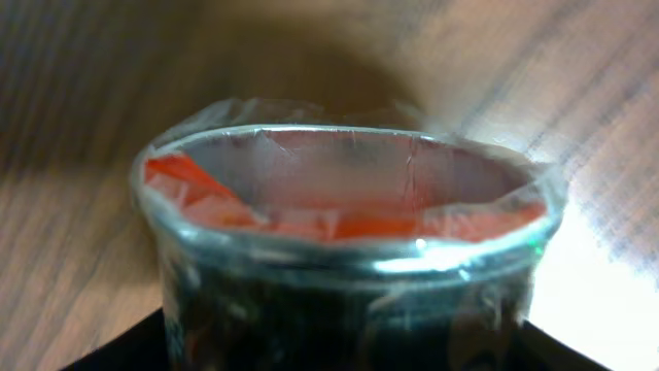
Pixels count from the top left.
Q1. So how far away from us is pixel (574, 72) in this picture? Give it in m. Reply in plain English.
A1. Pixel (574, 72) has a depth from the camera of 0.085 metres.

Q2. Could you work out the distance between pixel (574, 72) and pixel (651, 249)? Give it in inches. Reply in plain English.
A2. The vector from pixel (574, 72) to pixel (651, 249) has a length of 2.3 inches.

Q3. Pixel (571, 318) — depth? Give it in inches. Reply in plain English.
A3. The estimated depth of pixel (571, 318) from the camera is 4.1 inches.

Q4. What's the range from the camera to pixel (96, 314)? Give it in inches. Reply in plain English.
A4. From the viewpoint of this photo, pixel (96, 314) is 4.9 inches away.

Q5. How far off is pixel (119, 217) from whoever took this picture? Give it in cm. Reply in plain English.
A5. Looking through the camera, pixel (119, 217) is about 11.2 centimetres away.

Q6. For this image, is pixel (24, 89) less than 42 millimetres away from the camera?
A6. no

